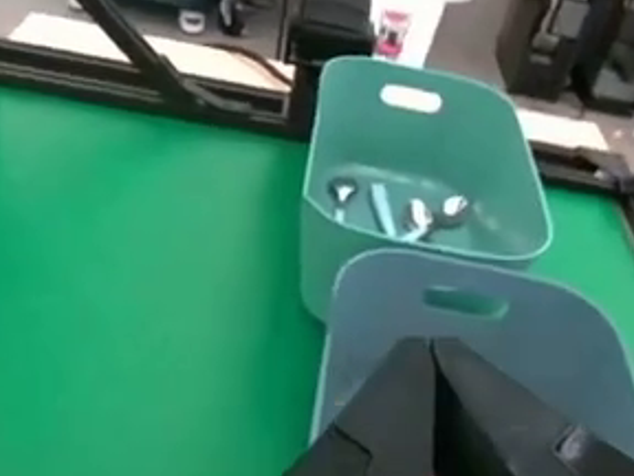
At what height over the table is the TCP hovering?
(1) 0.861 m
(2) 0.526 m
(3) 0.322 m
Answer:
3
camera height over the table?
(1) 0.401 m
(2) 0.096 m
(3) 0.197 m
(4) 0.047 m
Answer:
1
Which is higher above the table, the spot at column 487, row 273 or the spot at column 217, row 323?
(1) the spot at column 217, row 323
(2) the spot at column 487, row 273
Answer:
2
